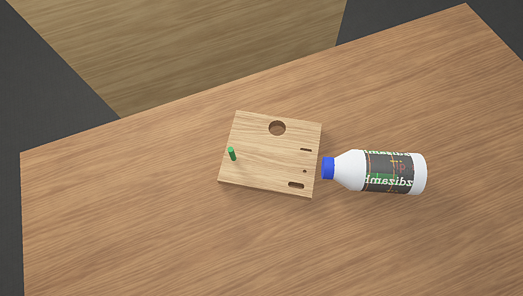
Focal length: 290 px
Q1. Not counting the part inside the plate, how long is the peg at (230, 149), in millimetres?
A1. Around 33 millimetres

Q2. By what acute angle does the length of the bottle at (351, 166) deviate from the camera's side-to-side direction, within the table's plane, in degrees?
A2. Around 5°

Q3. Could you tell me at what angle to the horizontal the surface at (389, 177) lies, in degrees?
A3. Around 35°

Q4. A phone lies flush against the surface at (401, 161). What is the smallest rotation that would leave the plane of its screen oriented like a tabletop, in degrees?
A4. Around 11°

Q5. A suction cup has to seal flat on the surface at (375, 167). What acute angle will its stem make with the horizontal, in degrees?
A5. Around 80°

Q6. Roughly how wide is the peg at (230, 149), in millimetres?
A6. Around 8 millimetres

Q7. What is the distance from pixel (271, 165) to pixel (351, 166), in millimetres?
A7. Around 107 millimetres

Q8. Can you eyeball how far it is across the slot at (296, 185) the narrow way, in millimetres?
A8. Around 8 millimetres

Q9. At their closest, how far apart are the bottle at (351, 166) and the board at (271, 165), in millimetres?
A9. Around 7 millimetres

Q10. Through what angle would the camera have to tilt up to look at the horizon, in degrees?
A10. Around 66°

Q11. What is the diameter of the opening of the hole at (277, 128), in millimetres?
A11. Around 26 millimetres

